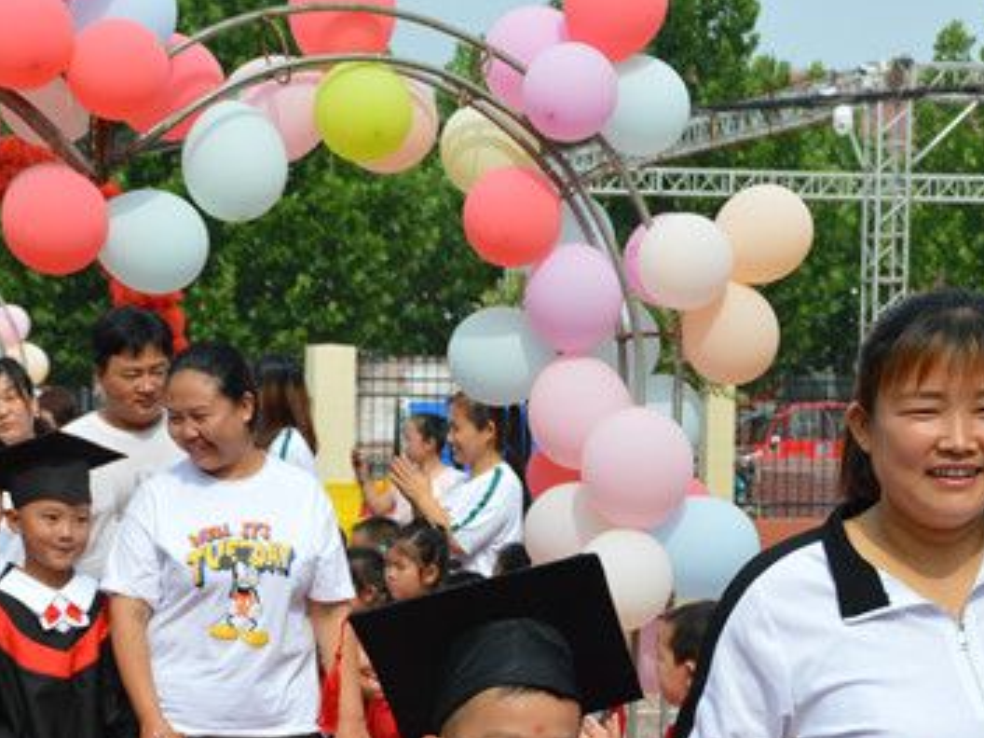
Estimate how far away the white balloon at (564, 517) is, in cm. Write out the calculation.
Edge pixels: (524, 542), (591, 507)
Actual size: about 24.6 cm
Size in pixels = sqrt((591 - 524)^2 + (542 - 507)^2) = 76 px
Focal length: about 2140 px
Depth = focal length * actual size / size in pixels = 2140 * 24.6 / 76 = 692.7 cm
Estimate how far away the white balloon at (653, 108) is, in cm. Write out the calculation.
Edge pixels: (647, 54), (647, 161)
Actual size: about 35.6 cm
Size in pixels = 161 - 54 = 107 px
Depth = focal length * actual size / size in pixels = 2140 * 35.6 / 107 = 712.0 cm
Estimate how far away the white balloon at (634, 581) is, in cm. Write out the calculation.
Edge pixels: (607, 530), (652, 623)
Actual size: about 31.7 cm
Size in pixels = sqrt((652 - 607)^2 + (623 - 530)^2) = 103 px
Depth = focal length * actual size / size in pixels = 2140 * 31.7 / 103 = 658.6 cm
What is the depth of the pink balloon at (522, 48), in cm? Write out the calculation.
Edge pixels: (559, 10), (500, 100)
Actual size: about 35.7 cm
Size in pixels = sqrt((559 - 500)^2 + (100 - 10)^2) = 108 px
Depth = focal length * actual size / size in pixels = 2140 * 35.7 / 108 = 707.4 cm
